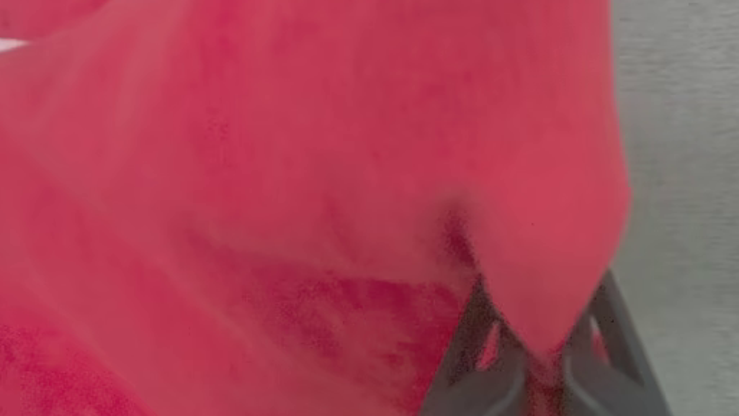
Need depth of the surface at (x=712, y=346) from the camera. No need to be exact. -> about 195 mm
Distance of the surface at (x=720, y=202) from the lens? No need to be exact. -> about 198 mm
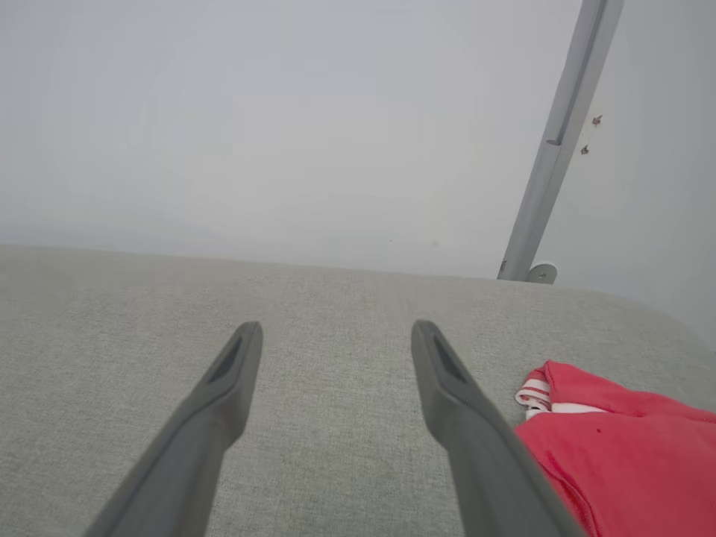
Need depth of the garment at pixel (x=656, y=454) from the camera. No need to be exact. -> about 199 mm
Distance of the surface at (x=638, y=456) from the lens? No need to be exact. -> about 197 mm
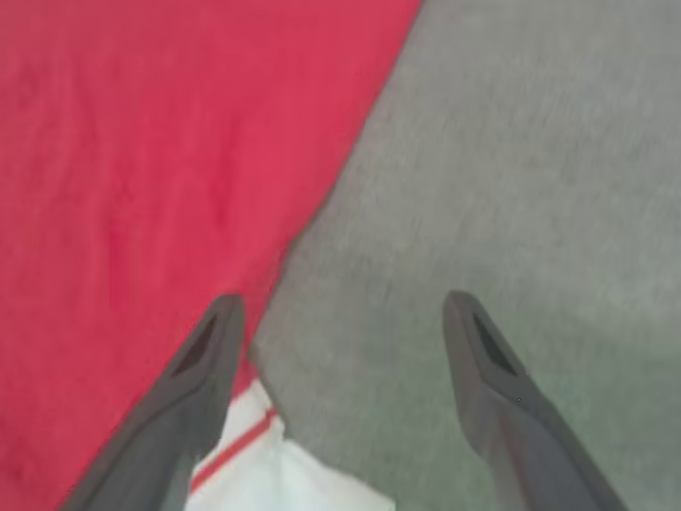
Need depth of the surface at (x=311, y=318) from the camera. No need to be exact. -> about 178 mm
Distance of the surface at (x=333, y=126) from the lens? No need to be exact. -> about 193 mm
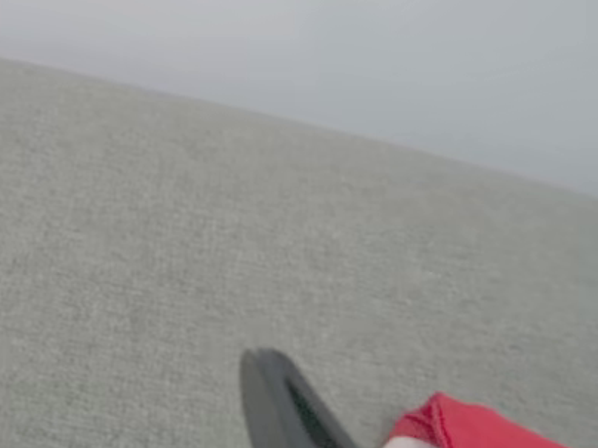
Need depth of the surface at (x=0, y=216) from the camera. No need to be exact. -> about 288 mm
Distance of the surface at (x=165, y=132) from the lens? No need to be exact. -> about 374 mm
